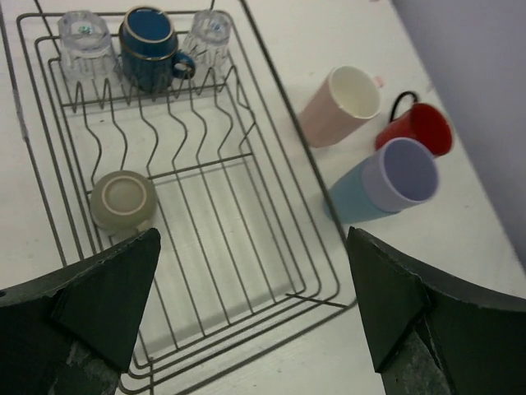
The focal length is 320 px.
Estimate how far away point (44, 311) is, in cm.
8.1
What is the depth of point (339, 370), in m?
0.414
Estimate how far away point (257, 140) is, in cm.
46.8
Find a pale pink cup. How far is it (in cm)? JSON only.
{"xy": [320, 118], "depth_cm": 43.4}
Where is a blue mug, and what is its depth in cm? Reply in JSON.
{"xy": [152, 57], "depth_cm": 34.8}
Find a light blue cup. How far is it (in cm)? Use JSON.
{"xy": [404, 166], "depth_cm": 39.1}
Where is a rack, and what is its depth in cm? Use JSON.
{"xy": [247, 280], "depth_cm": 40.3}
